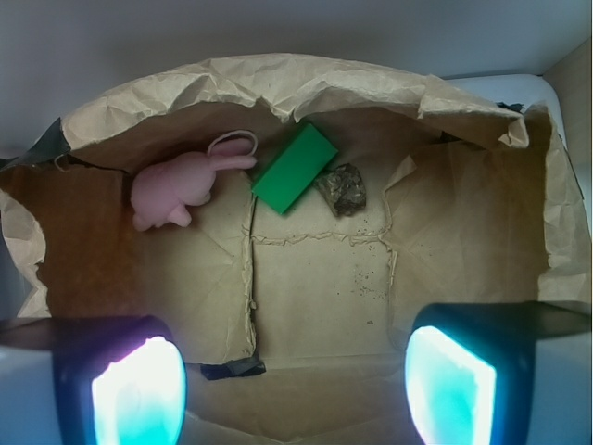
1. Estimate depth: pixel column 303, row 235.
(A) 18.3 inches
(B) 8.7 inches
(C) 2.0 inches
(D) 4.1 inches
(B)
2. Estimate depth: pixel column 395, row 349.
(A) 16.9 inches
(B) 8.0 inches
(B)
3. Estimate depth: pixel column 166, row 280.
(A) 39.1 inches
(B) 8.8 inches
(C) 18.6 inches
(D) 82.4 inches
(B)
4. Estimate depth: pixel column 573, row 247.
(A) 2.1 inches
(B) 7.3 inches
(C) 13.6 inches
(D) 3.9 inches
(D)
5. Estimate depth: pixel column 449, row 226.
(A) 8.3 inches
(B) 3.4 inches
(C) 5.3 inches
(A)
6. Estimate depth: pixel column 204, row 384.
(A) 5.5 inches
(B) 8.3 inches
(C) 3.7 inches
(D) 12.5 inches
(B)
